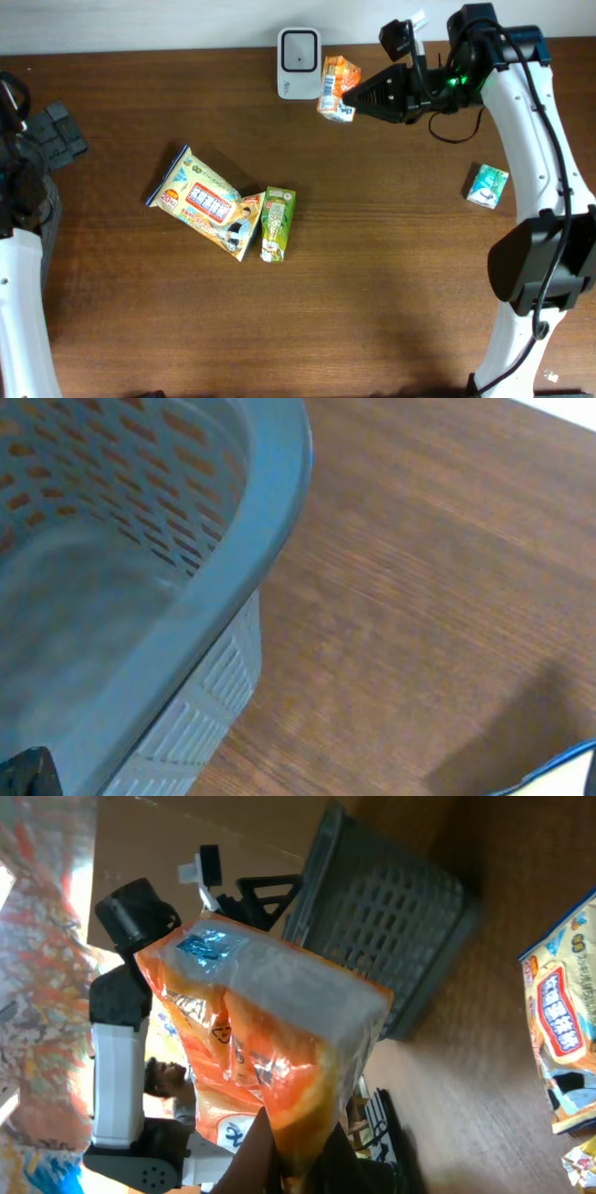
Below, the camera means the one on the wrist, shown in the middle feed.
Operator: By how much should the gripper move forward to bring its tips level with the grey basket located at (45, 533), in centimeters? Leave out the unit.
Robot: 35.1
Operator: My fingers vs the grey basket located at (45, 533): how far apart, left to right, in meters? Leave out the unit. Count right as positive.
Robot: -0.239
